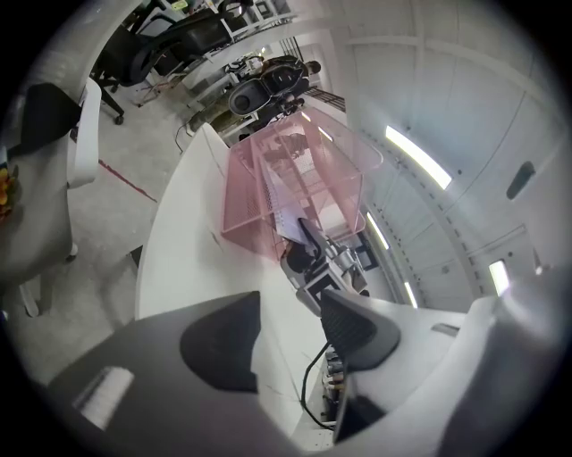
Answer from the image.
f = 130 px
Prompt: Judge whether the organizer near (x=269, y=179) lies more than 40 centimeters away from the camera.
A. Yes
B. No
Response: B

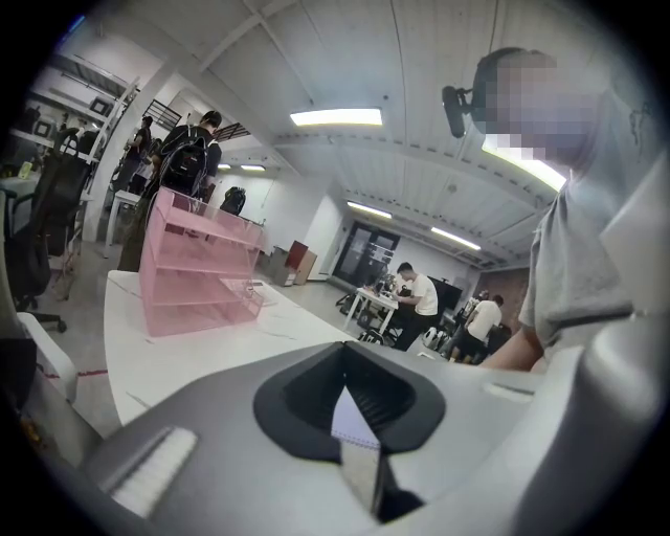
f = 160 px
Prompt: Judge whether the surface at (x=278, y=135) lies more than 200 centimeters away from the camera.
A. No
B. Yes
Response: B

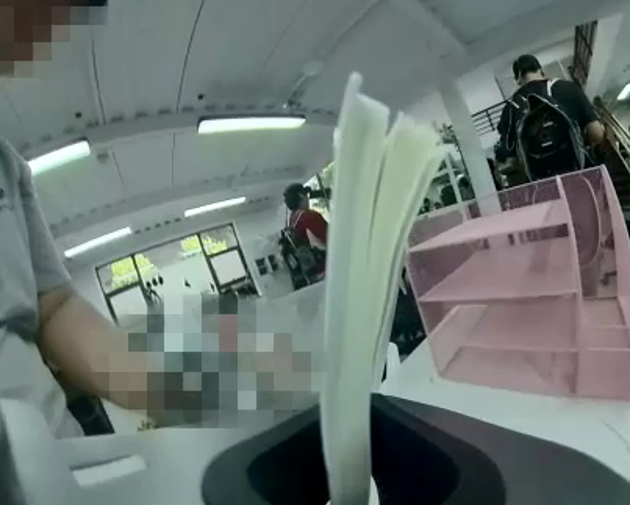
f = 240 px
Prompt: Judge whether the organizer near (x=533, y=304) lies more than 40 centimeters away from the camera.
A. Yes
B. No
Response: B

